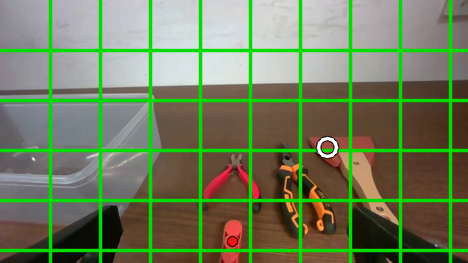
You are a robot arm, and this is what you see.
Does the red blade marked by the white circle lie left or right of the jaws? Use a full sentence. Relative to the end effector, the red blade marked by the white circle falls on the right.
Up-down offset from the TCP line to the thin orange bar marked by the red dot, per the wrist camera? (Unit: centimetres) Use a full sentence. The up/down offset of the thin orange bar marked by the red dot from the tool axis, in the tool frame, is 13.0cm down.
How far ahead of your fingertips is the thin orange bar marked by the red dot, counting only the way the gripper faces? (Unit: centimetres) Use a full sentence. Along the gripper's pointing direction, the thin orange bar marked by the red dot lies ahead of the fingertips by 9.9cm.
